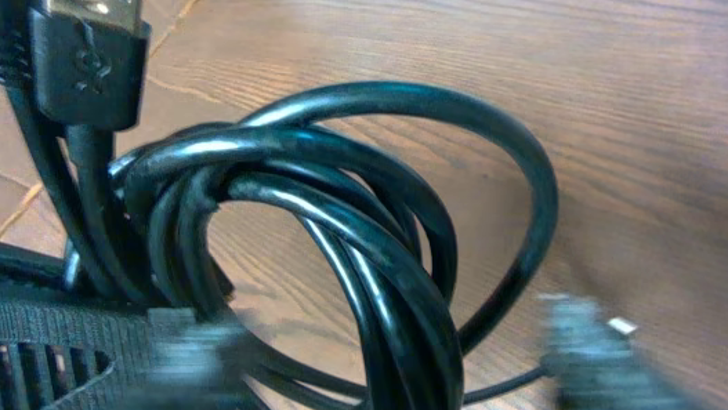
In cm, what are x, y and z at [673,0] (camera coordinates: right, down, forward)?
(28.7, -19.0, 39.2)

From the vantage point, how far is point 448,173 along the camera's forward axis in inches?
16.46

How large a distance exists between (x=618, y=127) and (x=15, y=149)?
874mm

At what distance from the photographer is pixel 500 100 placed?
0.429m

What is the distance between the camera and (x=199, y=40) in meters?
0.782

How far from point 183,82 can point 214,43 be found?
0.278 ft

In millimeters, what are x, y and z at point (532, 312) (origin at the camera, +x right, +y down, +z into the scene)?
(125, 80, 326)

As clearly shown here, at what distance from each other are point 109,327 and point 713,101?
0.420 m

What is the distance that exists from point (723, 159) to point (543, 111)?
0.470 ft

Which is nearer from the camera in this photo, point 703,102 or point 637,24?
point 703,102

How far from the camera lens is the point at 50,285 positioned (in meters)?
0.120

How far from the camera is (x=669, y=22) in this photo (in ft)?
1.260

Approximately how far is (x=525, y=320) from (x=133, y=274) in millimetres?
284

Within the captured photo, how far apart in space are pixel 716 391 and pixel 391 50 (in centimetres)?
44.7

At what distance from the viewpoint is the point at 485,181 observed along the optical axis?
15.58 inches

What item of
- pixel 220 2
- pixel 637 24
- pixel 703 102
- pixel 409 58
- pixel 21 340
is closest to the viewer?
pixel 21 340

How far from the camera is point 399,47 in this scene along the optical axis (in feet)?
1.754

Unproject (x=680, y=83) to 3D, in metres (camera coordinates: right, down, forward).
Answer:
(0.264, -0.101, 0.354)

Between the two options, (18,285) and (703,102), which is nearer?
(18,285)

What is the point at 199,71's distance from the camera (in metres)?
0.728

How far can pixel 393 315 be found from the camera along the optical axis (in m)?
0.094

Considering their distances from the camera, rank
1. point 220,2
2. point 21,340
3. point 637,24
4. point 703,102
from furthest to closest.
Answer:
point 220,2, point 637,24, point 703,102, point 21,340

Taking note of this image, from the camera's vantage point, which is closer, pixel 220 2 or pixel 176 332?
pixel 176 332
